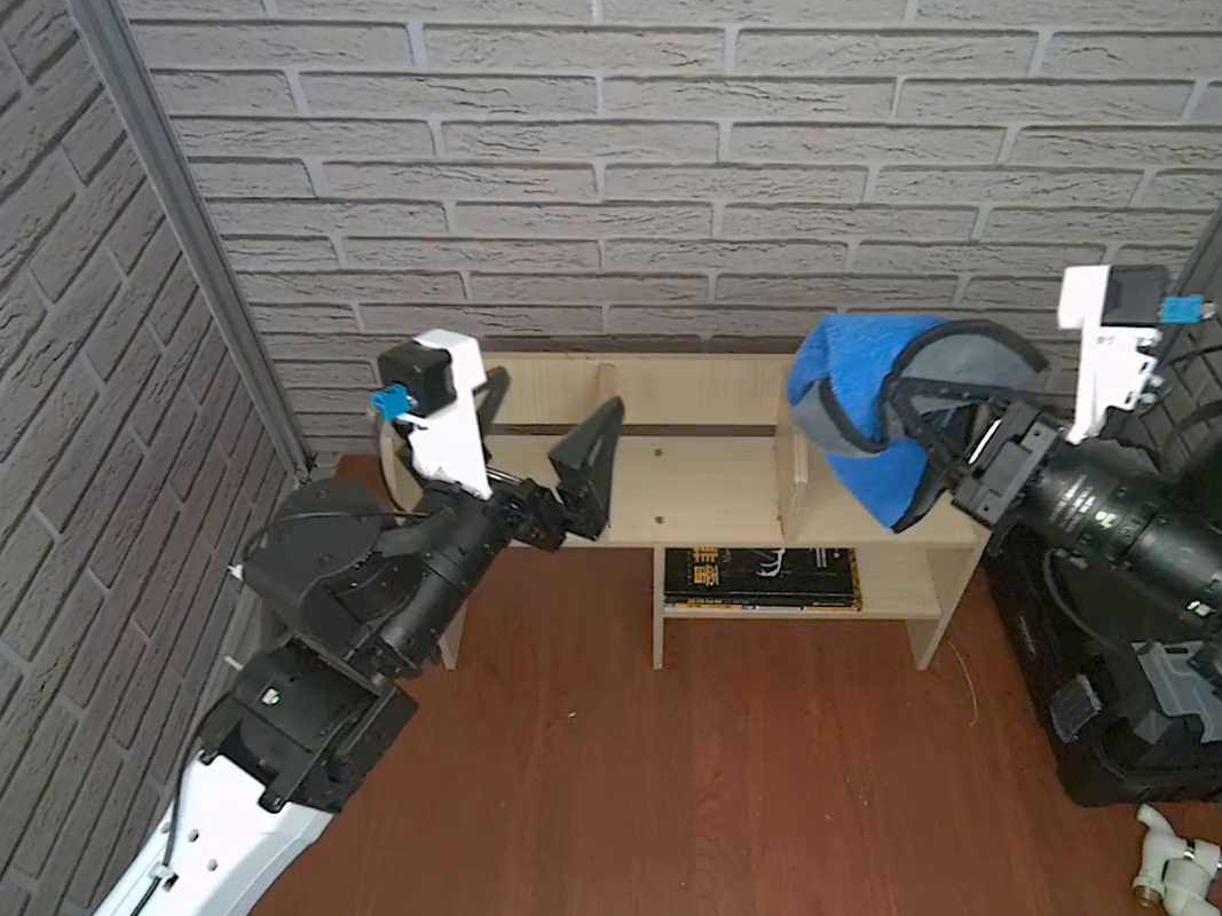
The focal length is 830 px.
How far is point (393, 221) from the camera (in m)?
0.980
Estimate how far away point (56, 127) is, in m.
0.755
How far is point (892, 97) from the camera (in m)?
0.870
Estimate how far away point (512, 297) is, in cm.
105.5
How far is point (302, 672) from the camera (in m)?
0.446
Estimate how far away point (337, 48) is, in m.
0.834
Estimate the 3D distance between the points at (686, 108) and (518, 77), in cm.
17.7
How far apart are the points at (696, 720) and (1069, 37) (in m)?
0.813
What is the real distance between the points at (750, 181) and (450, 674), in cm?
67.4
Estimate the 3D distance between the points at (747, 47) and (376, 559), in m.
0.701
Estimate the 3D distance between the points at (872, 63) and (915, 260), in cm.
24.5
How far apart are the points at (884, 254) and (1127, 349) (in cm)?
63.4
